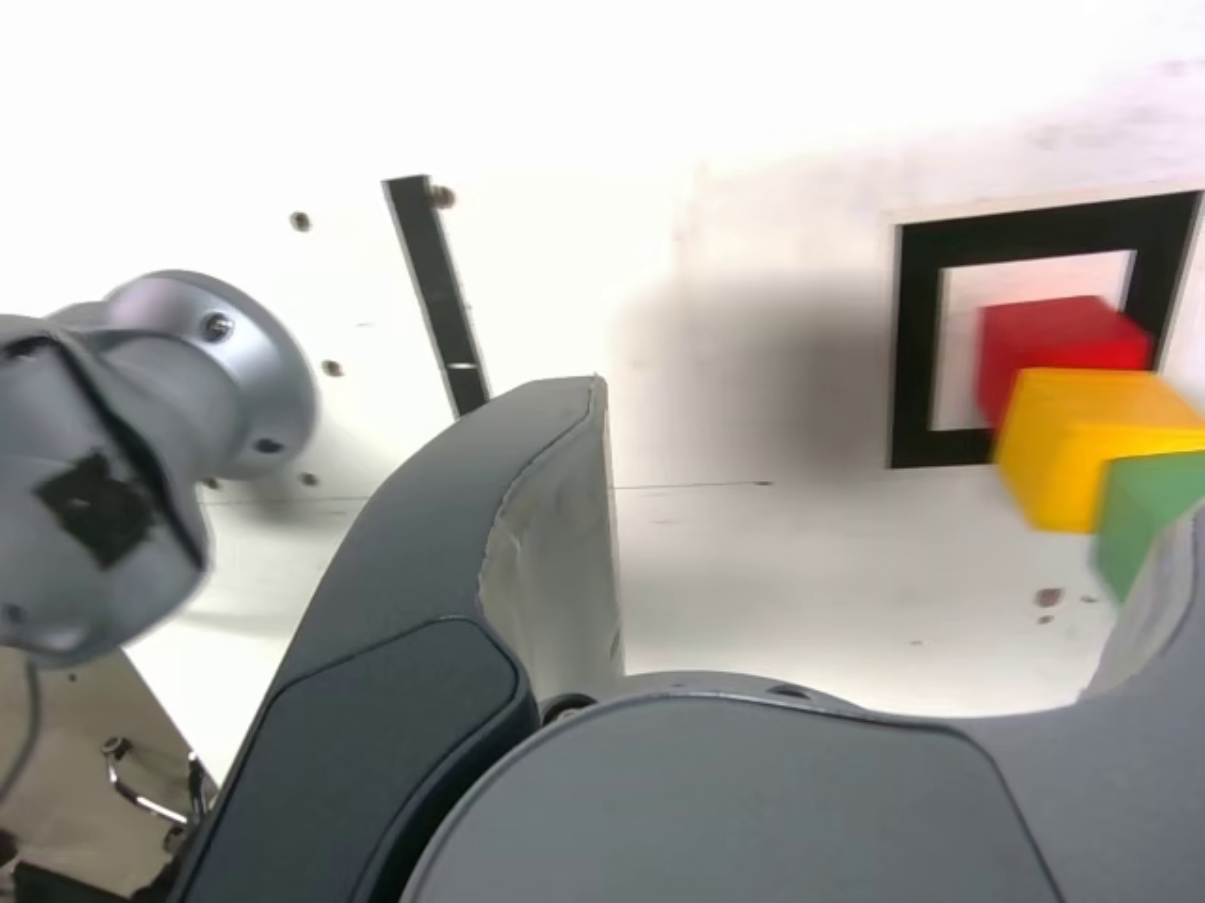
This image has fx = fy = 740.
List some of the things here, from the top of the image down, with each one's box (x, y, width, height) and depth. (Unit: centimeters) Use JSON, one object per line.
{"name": "red cube", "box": [977, 295, 175, 136], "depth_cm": 24.5}
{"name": "yellow cube", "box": [994, 369, 211, 163], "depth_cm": 21.6}
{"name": "green cube", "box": [1094, 452, 111, 150], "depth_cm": 19.9}

